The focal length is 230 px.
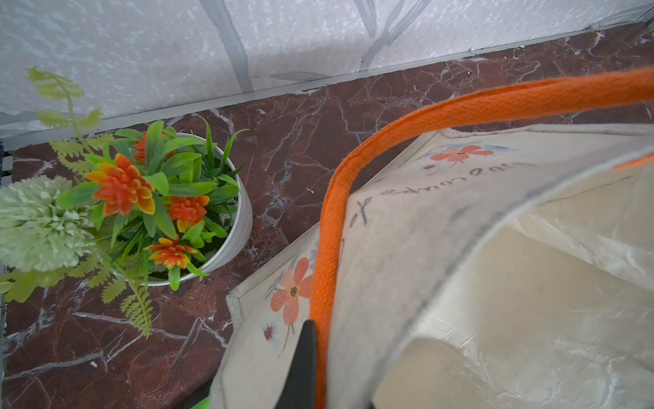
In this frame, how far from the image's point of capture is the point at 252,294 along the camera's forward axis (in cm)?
27.9

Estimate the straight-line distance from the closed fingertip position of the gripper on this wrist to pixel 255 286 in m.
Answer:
0.211

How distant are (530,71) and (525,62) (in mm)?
18

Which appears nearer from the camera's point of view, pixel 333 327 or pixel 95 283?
pixel 333 327

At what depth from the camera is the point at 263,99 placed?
0.363 m

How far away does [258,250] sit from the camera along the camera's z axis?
0.309m

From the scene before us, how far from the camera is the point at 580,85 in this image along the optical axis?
0.070m

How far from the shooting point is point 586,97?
2.74 inches

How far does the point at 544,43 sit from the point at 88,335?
2.716ft

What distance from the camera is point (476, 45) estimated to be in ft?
1.344

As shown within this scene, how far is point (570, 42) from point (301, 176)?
557 millimetres

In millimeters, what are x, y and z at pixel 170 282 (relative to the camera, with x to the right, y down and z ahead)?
(-126, 60, 186)

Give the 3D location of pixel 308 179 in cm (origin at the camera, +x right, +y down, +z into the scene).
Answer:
(-2.5, -3.2, 33.6)

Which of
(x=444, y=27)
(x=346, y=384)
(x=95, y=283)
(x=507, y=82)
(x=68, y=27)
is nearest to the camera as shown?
(x=346, y=384)

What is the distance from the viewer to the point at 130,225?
177 mm

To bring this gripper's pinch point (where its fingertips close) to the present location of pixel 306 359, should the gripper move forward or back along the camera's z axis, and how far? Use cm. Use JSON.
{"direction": "back", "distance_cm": 2.4}

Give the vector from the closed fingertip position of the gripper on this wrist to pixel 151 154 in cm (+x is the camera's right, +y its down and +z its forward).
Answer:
(-10.8, -7.8, 4.6)

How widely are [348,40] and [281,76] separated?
11.6 centimetres

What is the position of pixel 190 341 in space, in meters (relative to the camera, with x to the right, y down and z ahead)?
(-0.166, 0.158, 0.281)

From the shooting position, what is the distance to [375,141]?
109 millimetres

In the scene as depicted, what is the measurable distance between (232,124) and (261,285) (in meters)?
0.228

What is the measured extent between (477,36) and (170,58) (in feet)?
1.641

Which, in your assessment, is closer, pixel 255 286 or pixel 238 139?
pixel 255 286

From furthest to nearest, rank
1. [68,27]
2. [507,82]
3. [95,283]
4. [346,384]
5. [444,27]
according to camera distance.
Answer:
[507,82] → [444,27] → [68,27] → [95,283] → [346,384]

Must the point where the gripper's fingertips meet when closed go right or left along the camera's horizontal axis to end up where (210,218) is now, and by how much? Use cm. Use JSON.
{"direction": "left", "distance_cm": 10.0}

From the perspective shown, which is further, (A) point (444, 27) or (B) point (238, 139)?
(A) point (444, 27)

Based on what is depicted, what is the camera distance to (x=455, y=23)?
37.1 centimetres
